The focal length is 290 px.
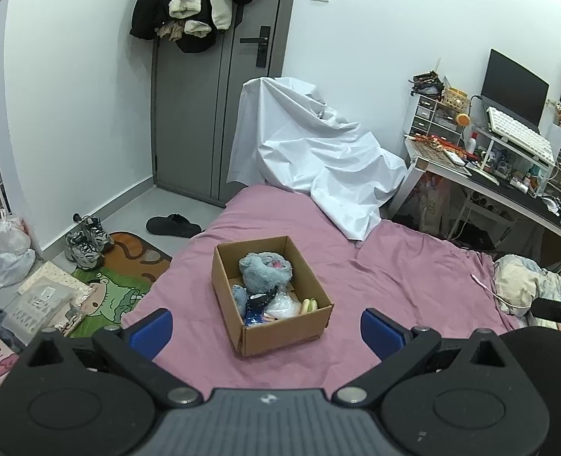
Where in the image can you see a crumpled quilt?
(522, 284)

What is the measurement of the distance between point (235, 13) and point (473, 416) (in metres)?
1.535

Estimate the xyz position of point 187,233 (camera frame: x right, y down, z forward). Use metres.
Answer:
(-0.462, 0.024, 1.385)

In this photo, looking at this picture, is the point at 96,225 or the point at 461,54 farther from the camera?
the point at 96,225

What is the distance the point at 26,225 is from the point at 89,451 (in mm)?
1471

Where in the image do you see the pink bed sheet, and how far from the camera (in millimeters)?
(407, 277), 660 millimeters

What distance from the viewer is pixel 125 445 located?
36mm

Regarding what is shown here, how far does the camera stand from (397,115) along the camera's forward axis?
1.128 m

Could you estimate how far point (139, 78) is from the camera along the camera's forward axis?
1.302m

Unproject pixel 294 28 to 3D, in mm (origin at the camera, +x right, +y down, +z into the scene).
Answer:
(71, -902, 1077)

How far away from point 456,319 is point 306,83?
1.057 meters

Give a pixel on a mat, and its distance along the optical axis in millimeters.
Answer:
(114,288), 1035 millimeters

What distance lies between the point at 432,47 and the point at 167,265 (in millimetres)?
1505

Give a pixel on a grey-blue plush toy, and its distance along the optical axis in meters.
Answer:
(264, 269), 0.532 meters

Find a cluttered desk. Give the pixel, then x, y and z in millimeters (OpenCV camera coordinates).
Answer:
(503,164), at (955, -280, 937)

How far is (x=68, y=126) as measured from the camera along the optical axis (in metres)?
0.990

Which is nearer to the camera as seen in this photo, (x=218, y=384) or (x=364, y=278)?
(x=218, y=384)

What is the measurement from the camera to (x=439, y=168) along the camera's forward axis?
0.781 metres

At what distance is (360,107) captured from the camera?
1.167m

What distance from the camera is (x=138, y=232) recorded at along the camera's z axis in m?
1.363

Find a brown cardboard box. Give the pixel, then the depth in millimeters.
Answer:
[282, 332], 429 millimeters

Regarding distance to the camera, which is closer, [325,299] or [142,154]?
[325,299]

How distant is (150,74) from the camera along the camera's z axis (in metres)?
1.365
